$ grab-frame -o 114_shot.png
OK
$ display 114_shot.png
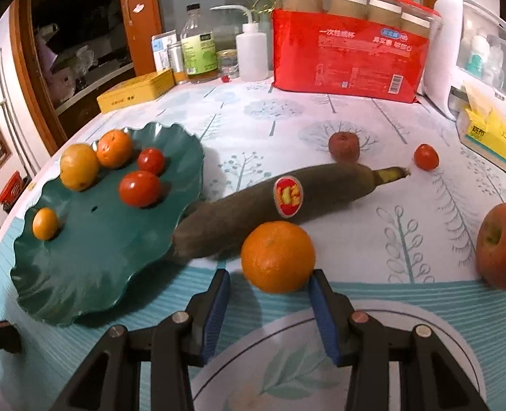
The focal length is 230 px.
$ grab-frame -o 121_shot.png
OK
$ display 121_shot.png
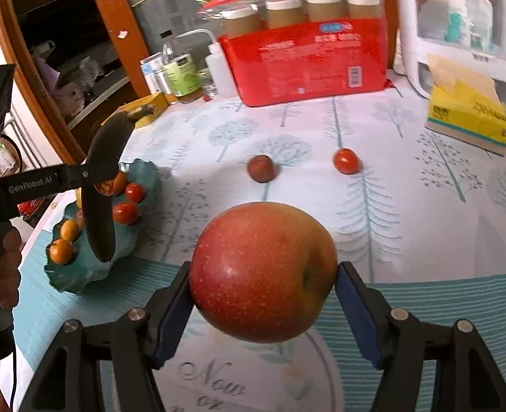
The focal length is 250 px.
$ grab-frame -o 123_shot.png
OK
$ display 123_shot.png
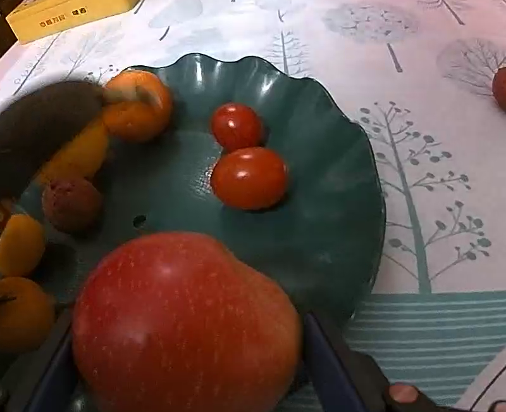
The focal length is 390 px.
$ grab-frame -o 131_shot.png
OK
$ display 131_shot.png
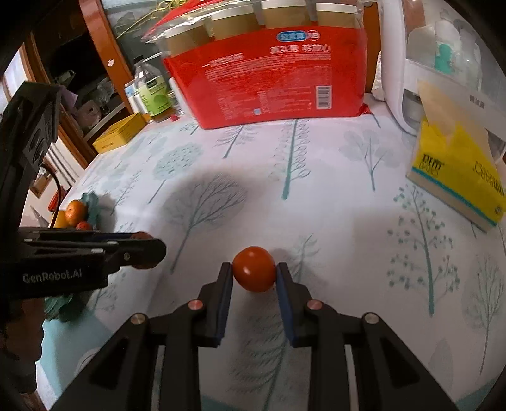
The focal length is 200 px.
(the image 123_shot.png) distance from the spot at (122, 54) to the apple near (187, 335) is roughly 321 mm
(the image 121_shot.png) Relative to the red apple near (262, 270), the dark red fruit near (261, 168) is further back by 182 mm.
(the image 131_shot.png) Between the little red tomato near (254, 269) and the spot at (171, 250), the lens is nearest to the little red tomato near (254, 269).
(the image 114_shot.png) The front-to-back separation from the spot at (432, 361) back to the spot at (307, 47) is 229 mm.
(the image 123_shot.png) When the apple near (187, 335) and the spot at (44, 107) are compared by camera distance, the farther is the spot at (44, 107).
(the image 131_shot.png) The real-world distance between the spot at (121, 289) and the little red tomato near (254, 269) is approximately 156 mm.
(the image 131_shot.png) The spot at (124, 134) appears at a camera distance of 390 mm.
